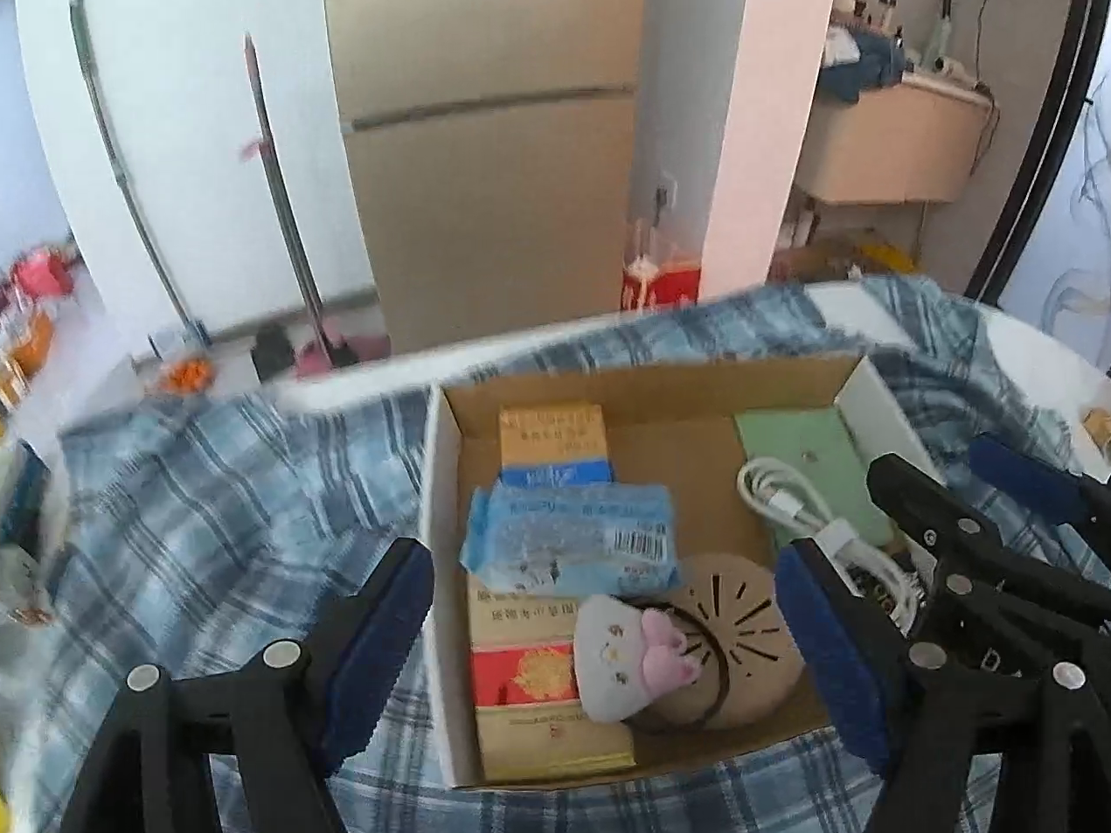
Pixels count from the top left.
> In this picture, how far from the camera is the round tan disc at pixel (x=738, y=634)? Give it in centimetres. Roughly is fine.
21 cm
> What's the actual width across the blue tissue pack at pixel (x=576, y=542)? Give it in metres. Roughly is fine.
0.04 m
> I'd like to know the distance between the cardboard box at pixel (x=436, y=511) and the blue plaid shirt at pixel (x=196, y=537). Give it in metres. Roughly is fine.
0.14 m
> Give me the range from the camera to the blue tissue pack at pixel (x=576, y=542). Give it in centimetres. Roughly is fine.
20 cm
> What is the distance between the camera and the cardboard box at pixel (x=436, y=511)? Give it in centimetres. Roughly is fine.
22 cm
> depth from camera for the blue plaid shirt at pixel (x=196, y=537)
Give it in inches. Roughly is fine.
8 in
